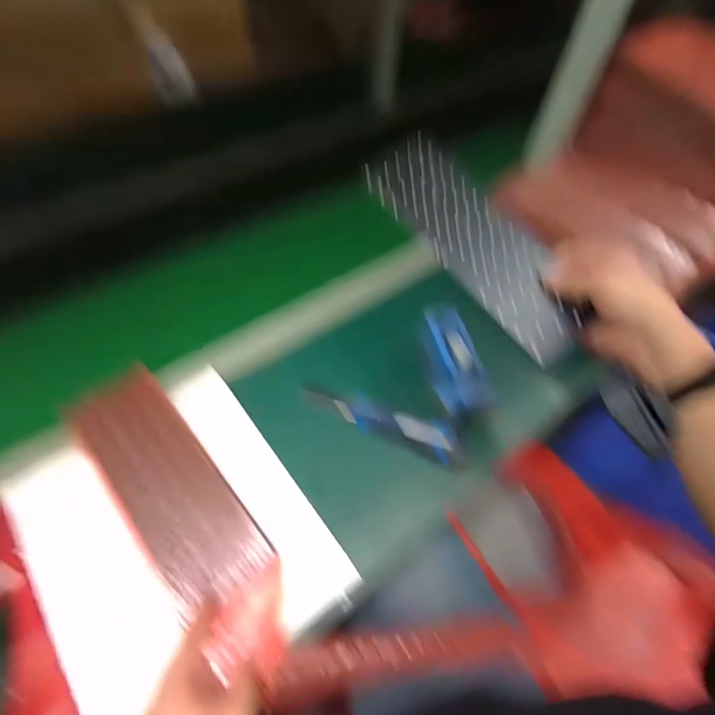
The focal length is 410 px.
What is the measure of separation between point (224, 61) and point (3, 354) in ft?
4.195

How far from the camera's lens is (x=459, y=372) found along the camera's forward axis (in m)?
0.495

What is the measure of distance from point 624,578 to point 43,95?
2160 millimetres

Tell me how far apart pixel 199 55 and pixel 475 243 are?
5.026 feet

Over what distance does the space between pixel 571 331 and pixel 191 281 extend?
549 mm

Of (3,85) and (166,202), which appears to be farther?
(3,85)

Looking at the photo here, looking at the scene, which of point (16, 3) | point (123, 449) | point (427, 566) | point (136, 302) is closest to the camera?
point (123, 449)

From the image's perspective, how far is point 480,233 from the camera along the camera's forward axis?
16.93 inches

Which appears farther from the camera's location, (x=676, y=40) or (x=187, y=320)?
(x=676, y=40)

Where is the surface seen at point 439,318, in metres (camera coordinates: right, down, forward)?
(0.101, -0.049, 0.504)

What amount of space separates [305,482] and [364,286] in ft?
0.980

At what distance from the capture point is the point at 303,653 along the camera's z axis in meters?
0.364

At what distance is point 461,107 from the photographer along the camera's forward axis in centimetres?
121.9

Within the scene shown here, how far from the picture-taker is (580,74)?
2.082 feet

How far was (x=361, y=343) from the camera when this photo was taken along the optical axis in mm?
545

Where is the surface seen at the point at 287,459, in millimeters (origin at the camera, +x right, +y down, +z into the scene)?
(-86, 125, 502)

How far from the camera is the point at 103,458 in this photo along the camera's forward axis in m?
0.443

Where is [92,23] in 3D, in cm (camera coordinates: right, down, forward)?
(-85.0, -107.2, 131.5)

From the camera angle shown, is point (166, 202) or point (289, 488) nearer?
point (289, 488)

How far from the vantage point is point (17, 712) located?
34.8 cm

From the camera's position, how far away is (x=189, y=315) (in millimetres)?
645

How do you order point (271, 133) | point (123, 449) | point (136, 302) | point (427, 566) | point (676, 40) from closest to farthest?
point (123, 449) < point (427, 566) < point (136, 302) < point (271, 133) < point (676, 40)

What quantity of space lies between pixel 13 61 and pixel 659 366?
5.999 feet
